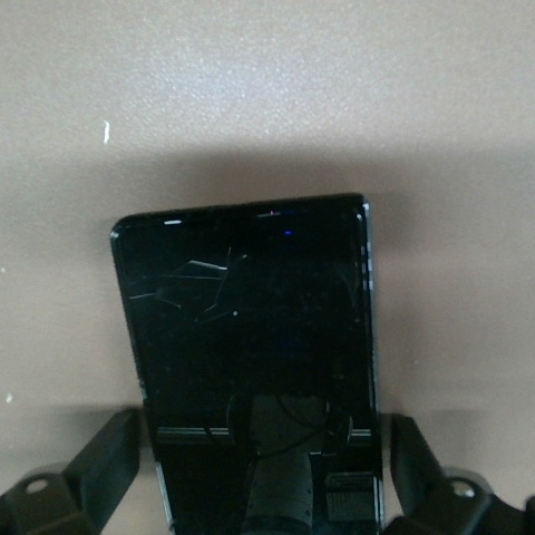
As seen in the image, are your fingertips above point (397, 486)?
Yes.
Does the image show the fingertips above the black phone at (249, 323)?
No.
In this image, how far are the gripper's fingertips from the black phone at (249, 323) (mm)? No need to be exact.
Close to 63 millimeters.
